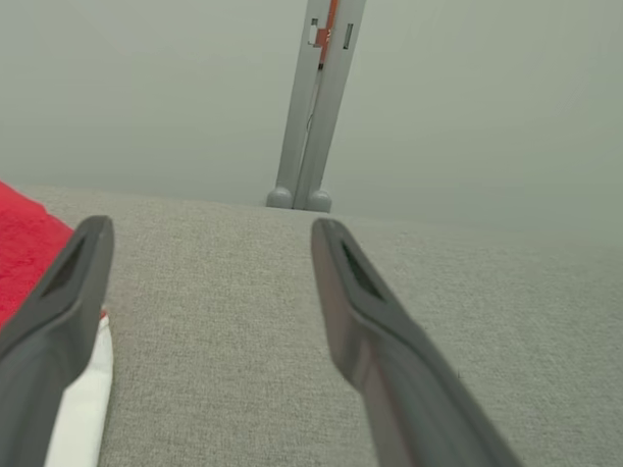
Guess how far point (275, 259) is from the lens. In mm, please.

The depth is 386 millimetres.

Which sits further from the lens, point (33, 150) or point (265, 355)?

Point (33, 150) lies farther out.

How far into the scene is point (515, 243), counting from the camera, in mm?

Estimated at 512 millimetres.

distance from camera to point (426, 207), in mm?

Close to 873 millimetres.

